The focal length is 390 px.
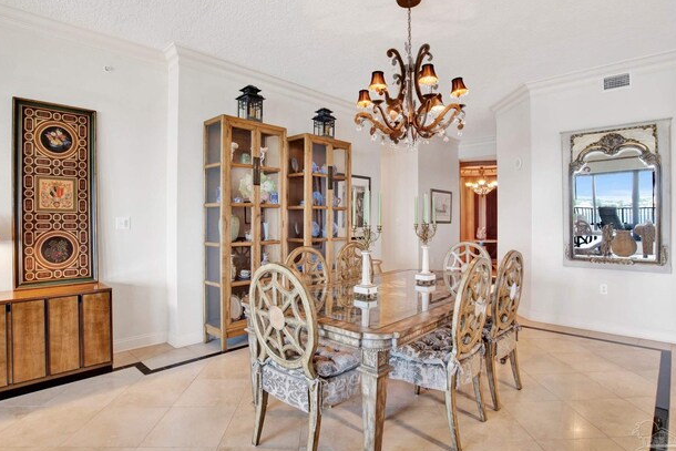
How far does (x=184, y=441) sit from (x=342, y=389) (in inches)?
36.0

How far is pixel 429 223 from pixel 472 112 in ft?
11.2

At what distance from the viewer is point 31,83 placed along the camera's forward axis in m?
2.99

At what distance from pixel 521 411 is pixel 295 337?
1.56 meters

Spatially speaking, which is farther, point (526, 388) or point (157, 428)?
point (526, 388)

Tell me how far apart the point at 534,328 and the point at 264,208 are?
314 centimetres

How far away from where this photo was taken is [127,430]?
7.15ft

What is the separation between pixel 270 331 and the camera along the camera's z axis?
1.90m

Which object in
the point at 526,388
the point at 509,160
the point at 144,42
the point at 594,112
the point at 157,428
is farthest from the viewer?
the point at 509,160

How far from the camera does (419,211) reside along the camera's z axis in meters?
2.76

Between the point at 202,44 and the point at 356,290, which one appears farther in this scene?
the point at 202,44

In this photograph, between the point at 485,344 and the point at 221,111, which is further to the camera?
the point at 221,111

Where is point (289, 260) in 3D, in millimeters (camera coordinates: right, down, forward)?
(-345, 254, 2789)

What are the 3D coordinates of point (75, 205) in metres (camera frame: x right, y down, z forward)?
(-2.13, -0.16, 3.17)

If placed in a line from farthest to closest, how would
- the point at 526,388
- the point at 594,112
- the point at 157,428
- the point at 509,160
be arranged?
the point at 509,160, the point at 594,112, the point at 526,388, the point at 157,428

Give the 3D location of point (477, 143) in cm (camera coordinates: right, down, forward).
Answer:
(250, -147, 693)

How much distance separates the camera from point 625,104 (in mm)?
3905

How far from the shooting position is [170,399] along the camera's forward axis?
100 inches

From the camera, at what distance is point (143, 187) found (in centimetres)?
354

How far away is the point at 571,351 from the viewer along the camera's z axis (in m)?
3.42

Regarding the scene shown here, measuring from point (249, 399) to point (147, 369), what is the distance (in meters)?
1.03

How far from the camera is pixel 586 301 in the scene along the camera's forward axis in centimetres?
417

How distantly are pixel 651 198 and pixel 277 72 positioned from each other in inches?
155
